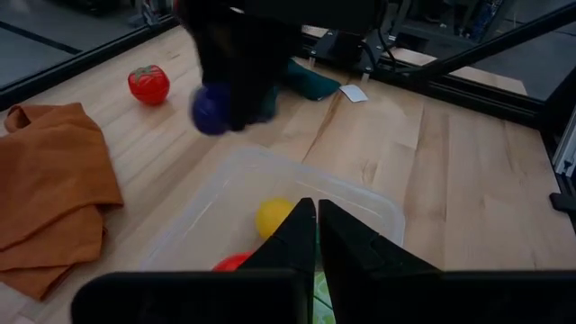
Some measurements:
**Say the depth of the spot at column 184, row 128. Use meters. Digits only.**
0.40

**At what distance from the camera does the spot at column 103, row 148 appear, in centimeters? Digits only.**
34

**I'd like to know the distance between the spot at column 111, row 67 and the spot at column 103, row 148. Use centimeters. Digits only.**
23

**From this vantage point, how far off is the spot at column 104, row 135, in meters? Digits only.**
0.38

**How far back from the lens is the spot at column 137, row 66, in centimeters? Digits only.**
50

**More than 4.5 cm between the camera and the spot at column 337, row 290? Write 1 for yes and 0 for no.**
1

